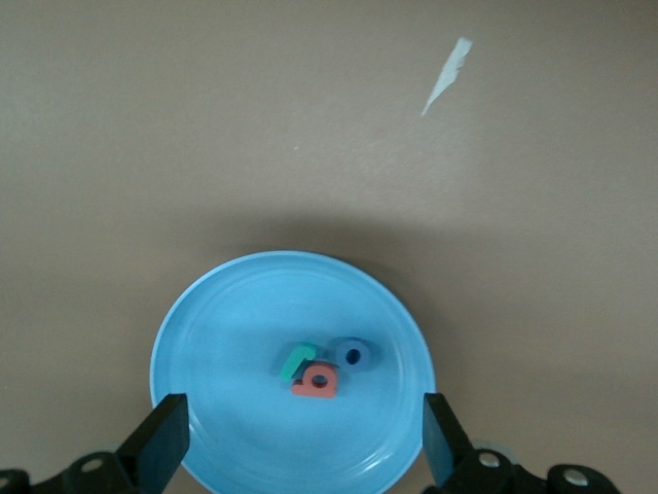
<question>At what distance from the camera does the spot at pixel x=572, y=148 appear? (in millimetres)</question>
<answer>approx. 265 millimetres</answer>
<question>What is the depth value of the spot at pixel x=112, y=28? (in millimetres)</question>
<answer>approx. 272 millimetres</answer>
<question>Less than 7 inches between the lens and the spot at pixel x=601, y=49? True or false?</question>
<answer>false</answer>
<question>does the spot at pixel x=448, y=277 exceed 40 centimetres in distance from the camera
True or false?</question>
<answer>false</answer>
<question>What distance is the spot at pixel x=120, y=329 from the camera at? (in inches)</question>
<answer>approx. 12.0 inches</answer>
